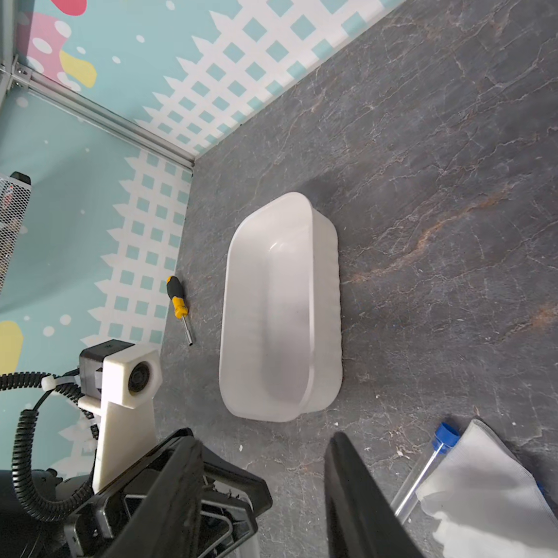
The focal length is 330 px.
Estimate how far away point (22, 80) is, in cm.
67.9
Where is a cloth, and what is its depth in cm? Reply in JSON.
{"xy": [501, 536], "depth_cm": 23.1}
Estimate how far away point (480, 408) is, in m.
0.258
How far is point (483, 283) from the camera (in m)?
0.276
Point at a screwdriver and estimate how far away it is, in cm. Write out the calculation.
Pixel: (174, 287)
Edges: (171, 275), (189, 345)
Span in the image = sqrt((189 - 171)^2 + (345 - 275)^2) = 72 px
Actual span ≈ 16.0 cm
Distance = focal length * actual span / span in the image = 330 * 16.0 / 72 = 73.3 cm
